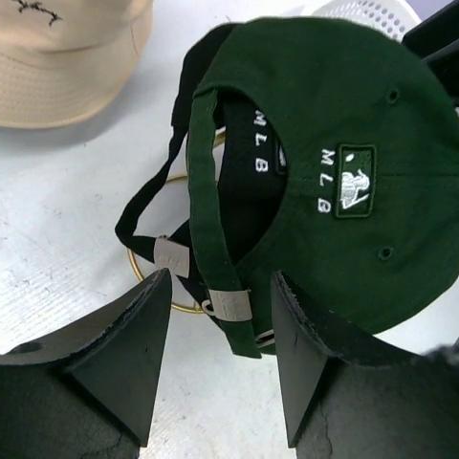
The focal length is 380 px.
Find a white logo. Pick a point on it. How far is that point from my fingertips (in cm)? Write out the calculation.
Where the fingertips would meet: at (222, 277), depth ≈ 14.9 cm
White logo: at (353, 184), depth ≈ 15.9 cm
Ahead = object depth − fingertip depth = 15.9 − 14.9 = 1.0 cm
Right of the fingertips ≈ 5.5 cm
Down from the fingertips ≈ -3.8 cm
Distance = √(ahead² + right² + down²) = √(1.0² + 5.5² + (-3.8)²) = 6.8 cm
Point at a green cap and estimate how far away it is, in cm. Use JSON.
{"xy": [372, 229], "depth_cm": 16.5}
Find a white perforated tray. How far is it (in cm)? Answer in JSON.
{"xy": [393, 18], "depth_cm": 51.4}
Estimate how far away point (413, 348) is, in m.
0.47
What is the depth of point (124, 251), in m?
0.35
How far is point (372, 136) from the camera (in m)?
0.16
